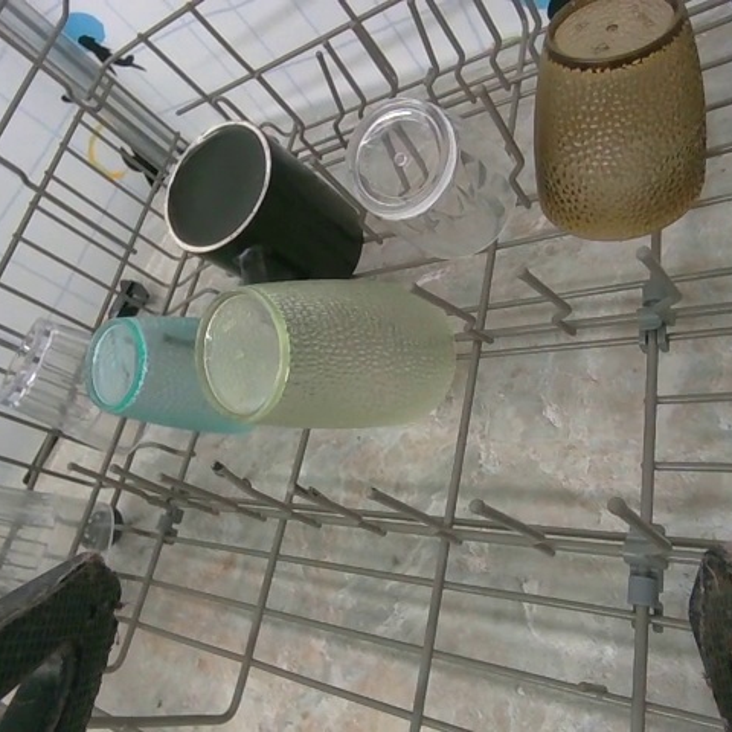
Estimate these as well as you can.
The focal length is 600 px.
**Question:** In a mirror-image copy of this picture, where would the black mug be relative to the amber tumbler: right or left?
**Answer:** Right.

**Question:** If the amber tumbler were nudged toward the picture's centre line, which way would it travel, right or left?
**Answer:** Left.

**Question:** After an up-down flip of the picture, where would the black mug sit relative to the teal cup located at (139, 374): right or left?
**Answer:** Right.

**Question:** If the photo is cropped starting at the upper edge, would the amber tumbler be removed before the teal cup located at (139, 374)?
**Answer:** Yes.

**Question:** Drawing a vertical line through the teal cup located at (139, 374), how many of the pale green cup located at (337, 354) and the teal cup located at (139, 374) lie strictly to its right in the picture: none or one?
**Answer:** One.

